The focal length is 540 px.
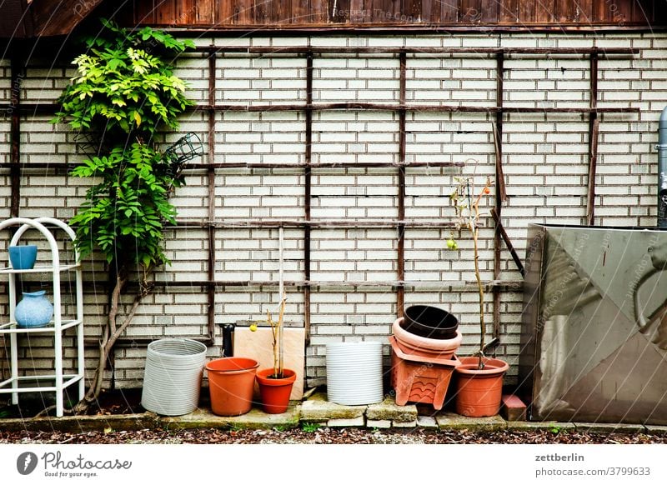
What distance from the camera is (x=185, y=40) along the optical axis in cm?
446

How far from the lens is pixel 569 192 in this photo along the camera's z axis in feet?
15.2

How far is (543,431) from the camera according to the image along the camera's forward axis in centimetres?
407

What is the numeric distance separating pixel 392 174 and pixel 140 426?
2.84 m

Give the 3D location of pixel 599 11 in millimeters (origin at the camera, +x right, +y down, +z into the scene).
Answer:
(2229, -1942, 4527)

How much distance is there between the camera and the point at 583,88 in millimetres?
4594

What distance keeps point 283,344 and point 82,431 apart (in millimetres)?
1650

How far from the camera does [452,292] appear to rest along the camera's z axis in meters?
4.66

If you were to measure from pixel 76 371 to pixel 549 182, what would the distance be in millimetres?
4374

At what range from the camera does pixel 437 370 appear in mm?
4102

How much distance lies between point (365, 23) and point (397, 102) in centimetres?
71

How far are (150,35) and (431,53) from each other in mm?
2320

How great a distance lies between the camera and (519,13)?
178 inches

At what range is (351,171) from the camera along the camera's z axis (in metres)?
4.62

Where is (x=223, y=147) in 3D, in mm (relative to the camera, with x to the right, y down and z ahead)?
(-936, -815, 4605)

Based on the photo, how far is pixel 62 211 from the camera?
4582 millimetres

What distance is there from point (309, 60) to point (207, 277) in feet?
6.72

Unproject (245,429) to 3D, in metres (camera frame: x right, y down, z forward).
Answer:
(-0.67, 1.42, 4.10)
